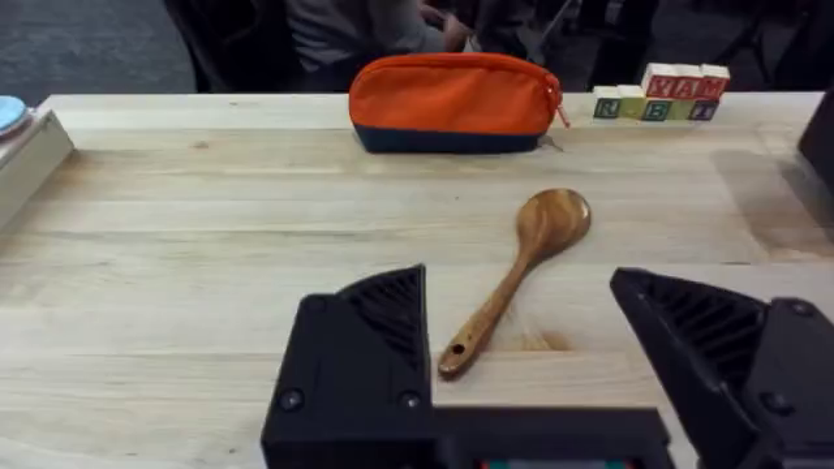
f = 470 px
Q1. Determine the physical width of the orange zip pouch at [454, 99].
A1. I'd estimate 4.3 in.

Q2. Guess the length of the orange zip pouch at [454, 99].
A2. I'd guess 9.4 in.

